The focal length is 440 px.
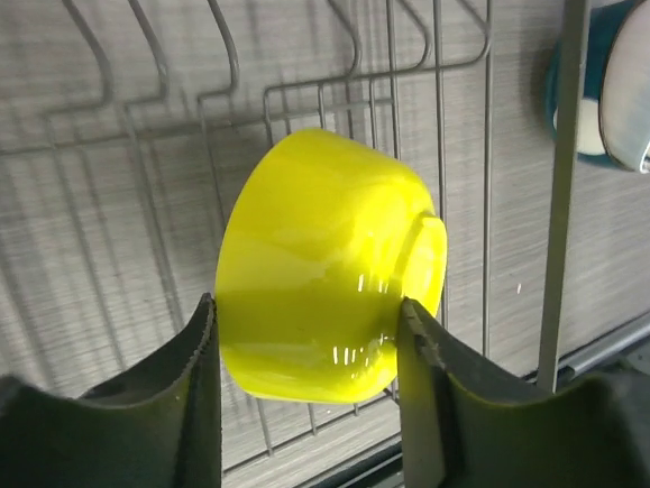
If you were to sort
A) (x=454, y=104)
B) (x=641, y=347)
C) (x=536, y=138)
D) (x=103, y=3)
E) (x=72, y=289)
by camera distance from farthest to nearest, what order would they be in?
(x=641, y=347), (x=536, y=138), (x=454, y=104), (x=72, y=289), (x=103, y=3)

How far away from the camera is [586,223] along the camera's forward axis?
1.296ft

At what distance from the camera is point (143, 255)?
0.221 m

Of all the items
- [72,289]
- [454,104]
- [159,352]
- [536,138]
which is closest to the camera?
[159,352]

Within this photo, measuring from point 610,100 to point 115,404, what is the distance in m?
0.299

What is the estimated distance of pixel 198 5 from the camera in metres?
0.205

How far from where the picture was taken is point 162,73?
0.671 ft

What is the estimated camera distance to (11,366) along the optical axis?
8.08 inches

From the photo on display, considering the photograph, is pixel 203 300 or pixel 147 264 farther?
pixel 147 264

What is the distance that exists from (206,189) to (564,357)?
1.296ft

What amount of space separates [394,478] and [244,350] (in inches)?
11.35

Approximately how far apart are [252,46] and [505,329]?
0.991 ft

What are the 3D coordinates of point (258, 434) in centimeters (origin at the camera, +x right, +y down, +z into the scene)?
(-4.3, 12.3, 28.2)

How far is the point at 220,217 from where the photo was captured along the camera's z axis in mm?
235

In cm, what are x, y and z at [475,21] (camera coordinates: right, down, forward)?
(9.5, -14.0, 27.5)

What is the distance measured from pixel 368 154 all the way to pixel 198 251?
0.120 m

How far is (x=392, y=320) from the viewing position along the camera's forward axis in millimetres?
140

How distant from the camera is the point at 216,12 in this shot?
210 mm

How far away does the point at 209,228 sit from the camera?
0.767ft

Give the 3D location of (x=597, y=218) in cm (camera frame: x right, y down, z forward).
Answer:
(25.3, -2.4, 40.2)

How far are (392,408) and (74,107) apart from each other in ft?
0.931

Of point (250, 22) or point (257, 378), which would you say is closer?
point (257, 378)

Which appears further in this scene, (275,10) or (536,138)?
(536,138)
